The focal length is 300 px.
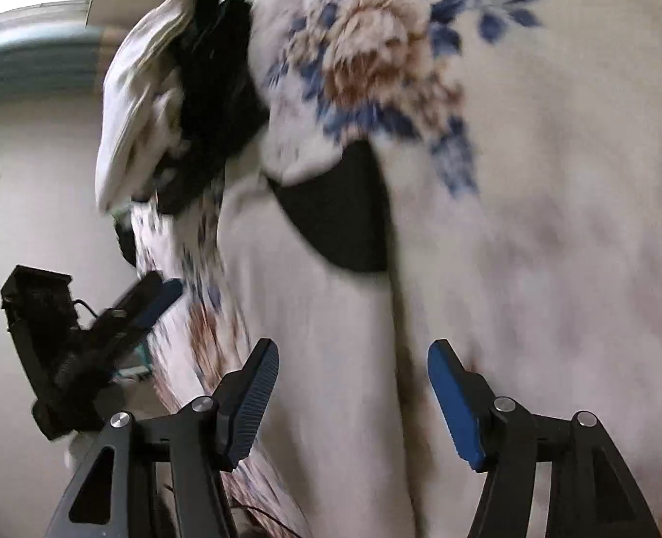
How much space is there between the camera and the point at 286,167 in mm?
236

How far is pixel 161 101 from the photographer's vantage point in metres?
0.211

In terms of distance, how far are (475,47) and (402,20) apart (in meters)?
0.056

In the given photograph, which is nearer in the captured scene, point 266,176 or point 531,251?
point 531,251

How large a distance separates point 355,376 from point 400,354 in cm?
3.2

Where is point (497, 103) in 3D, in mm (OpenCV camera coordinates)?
(76, -78, 109)

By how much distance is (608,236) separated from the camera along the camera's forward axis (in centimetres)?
8.3

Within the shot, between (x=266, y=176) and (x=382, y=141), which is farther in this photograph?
(x=266, y=176)

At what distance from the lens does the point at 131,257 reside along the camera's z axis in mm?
1681

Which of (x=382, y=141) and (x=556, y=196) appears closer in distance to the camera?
(x=556, y=196)

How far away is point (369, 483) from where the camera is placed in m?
0.172

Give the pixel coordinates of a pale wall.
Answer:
(23, 209)

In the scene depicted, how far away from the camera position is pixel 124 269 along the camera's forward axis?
5.754 ft

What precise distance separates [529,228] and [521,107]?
5.6cm

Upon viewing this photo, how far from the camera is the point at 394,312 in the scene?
175mm

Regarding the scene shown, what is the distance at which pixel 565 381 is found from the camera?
0.329 ft

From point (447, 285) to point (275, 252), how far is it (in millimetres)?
139

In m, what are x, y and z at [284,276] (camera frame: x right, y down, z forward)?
(-0.036, 0.006, 0.231)
